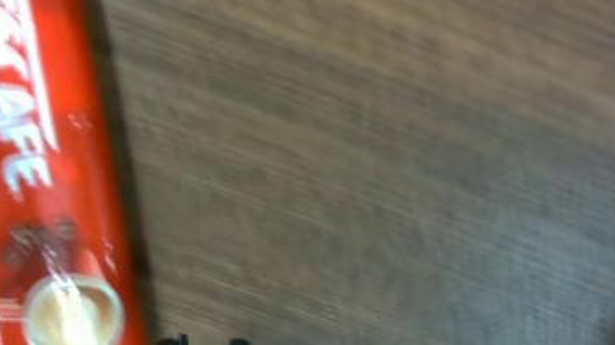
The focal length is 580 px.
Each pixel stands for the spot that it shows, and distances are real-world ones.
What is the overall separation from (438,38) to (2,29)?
8.5cm

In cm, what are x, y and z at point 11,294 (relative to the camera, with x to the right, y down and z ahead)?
(-5.6, 2.3, 10.2)

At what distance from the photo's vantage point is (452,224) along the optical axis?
12.6 centimetres

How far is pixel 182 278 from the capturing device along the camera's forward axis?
4.53 inches

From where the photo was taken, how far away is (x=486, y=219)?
127mm

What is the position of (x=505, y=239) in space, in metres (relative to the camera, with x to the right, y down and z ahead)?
(0.040, 0.014, 0.128)

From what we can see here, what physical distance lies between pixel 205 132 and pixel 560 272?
80mm

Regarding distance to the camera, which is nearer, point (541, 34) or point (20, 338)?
point (20, 338)

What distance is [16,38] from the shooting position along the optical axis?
9.8 cm

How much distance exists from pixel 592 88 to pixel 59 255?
113 mm

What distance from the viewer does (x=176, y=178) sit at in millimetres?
113

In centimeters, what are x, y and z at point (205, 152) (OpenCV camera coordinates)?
(-2.1, -0.4, 11.4)

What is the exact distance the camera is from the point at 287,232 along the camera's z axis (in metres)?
0.119

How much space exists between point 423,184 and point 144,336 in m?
0.065

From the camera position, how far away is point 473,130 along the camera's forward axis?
125 millimetres

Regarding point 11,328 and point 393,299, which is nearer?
point 11,328

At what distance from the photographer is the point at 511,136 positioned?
12.7 cm

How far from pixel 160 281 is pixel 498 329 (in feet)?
0.233

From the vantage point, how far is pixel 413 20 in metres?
0.121

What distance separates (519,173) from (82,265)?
90 millimetres
